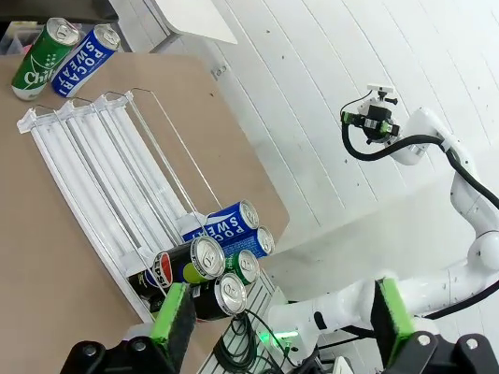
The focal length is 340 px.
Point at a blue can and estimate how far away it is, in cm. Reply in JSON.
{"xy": [232, 222], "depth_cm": 53.5}
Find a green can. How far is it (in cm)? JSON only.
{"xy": [243, 264], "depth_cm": 47.1}
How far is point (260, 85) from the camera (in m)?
1.886
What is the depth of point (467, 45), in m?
1.408
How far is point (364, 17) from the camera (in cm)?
158.4
